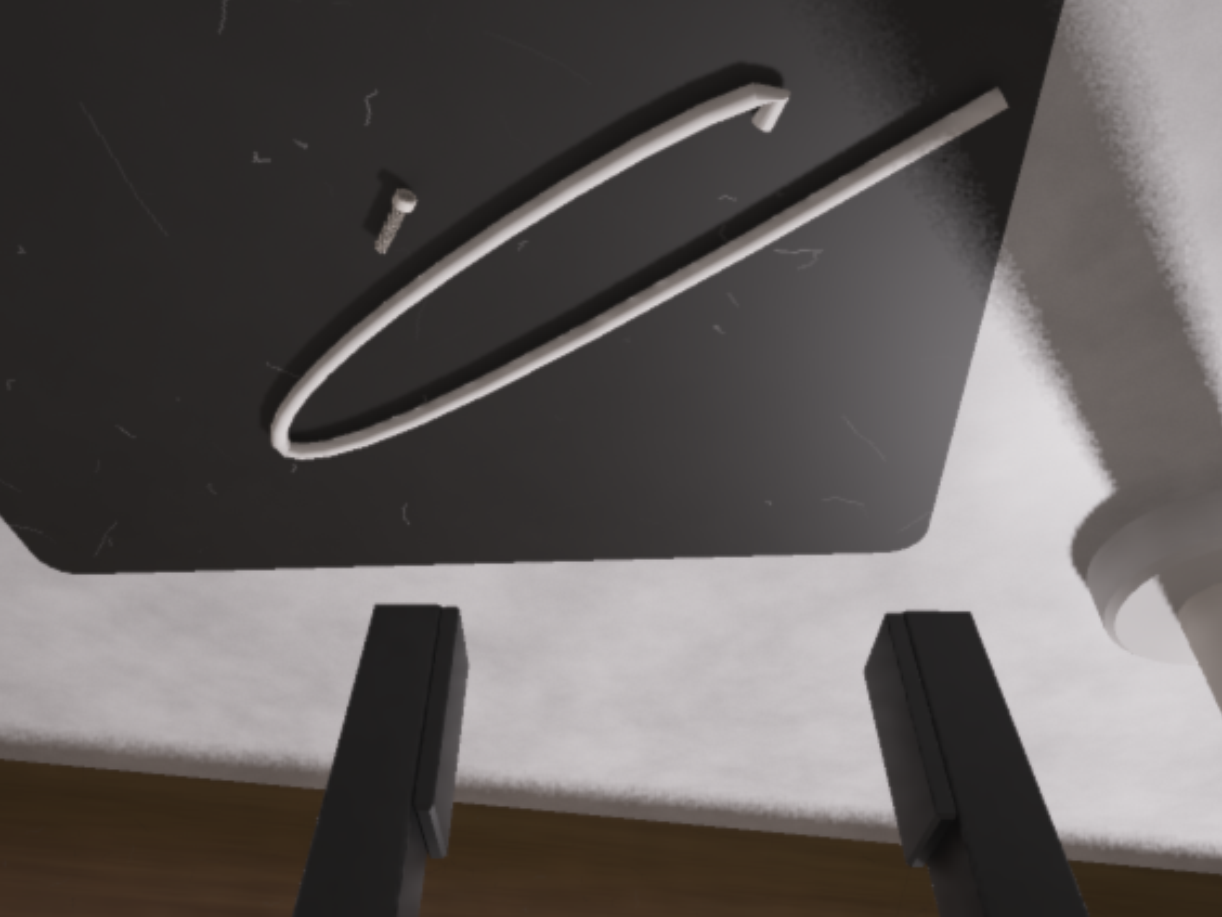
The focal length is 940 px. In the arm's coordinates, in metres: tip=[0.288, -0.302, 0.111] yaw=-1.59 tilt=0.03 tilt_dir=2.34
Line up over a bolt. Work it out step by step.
Bolt: at (395, 217)
Where the gripper would land: (650, 92)
Gap right in the image ≈ -0.069 m
Gap up in the image ≈ -0.035 m
Image right, in the arm's axes = (cos(yaw), sin(yaw)) = (cos(-1.59), sin(-1.59)) = (-0.019, -1.000)
Image up, in the arm's axes = (-sin(yaw), cos(yaw)) = (1.000, -0.019)
Move = gap right × image right + gap up × image up = -0.069 × (-0.019, -1.000) + (-0.035) × (1.000, -0.019) = (-0.034, 0.070) m
Goal = tip + move = (0.288, -0.302) + (-0.034, 0.070) = (0.254, -0.232) m
Length of the move = √((-0.034)² + 0.070²) = 0.078 m
Lined up before moving (within 0.02 m)? 0.078 ≥ 0.02, so no
